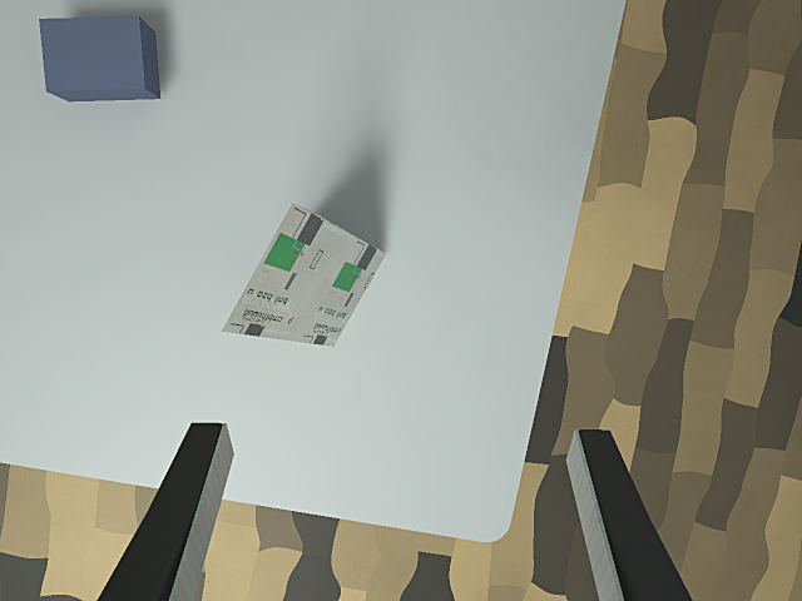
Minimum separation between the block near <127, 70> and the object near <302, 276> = 91 millimetres
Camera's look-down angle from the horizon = 84 degrees
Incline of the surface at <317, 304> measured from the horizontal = 63 degrees
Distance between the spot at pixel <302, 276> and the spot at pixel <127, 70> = 127 millimetres
